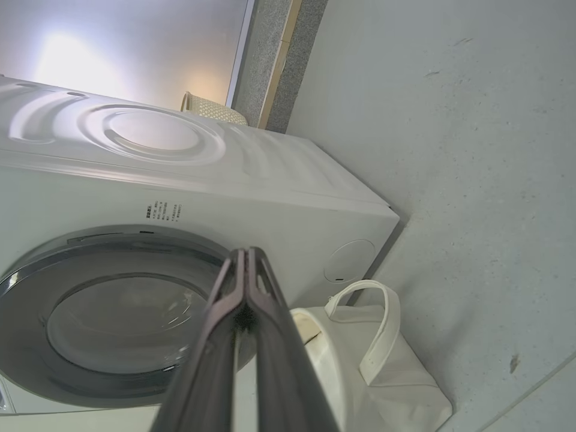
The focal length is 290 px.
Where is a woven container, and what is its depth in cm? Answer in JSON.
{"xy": [213, 109], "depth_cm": 105.4}
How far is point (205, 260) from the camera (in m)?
0.444
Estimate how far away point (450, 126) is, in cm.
50.2
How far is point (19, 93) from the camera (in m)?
0.541
